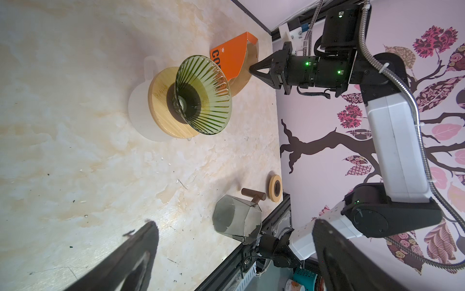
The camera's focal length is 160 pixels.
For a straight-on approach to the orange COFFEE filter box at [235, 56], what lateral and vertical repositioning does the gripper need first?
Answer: Before approaching the orange COFFEE filter box, the arm must first move 0.5cm right and 7.8cm up.
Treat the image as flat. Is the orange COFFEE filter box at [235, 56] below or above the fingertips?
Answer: The orange COFFEE filter box at [235, 56] appears above the fingertips in the image.
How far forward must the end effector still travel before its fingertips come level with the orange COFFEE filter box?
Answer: In the gripper's forward direction, the gap from the tips to the orange COFFEE filter box measures 35.9cm.
